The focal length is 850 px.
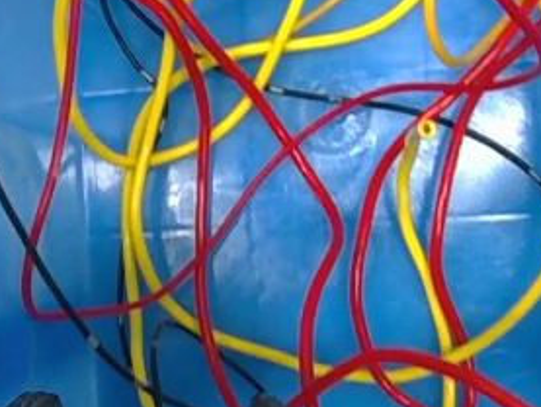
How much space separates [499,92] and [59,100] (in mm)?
100

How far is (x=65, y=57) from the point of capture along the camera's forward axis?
0.180m

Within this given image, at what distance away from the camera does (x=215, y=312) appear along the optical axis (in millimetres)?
208

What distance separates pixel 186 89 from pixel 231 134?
0.050 ft

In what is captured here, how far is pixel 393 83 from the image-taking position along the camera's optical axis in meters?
0.206

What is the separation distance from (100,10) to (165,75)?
0.080 feet

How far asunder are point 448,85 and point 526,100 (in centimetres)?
3.1

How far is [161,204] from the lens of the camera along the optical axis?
0.209 meters

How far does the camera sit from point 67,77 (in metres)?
0.182

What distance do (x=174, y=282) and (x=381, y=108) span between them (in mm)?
63

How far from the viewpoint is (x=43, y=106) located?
0.179 meters

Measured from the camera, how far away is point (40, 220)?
177mm

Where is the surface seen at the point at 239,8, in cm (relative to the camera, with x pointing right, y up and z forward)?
(-0.8, 4.5, 20.6)

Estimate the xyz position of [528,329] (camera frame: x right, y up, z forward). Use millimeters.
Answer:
(59, -30, 201)

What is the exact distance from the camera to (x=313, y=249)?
0.206m

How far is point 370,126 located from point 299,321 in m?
0.049

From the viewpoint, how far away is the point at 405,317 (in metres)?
0.204

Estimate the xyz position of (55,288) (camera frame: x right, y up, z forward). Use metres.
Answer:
(-0.047, -0.018, 0.180)
